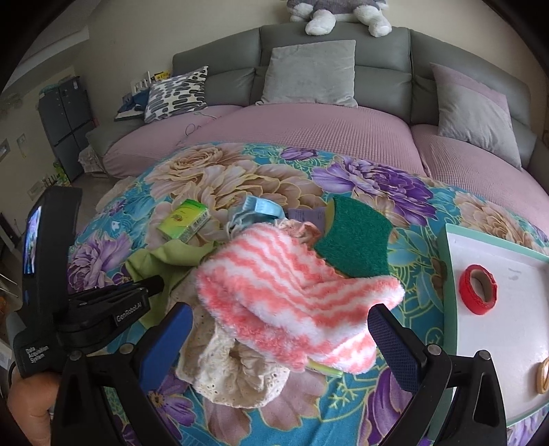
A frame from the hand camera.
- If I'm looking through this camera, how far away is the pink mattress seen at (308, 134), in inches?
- Close to 18.0in.
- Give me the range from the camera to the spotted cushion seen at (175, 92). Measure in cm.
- The spotted cushion seen at (175, 92) sits about 84.9cm away.
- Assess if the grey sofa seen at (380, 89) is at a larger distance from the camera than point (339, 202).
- Yes.
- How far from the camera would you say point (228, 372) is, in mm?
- 135mm or so.
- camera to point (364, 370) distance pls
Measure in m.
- Approximately 0.127m.
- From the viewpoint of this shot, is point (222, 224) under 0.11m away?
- No.
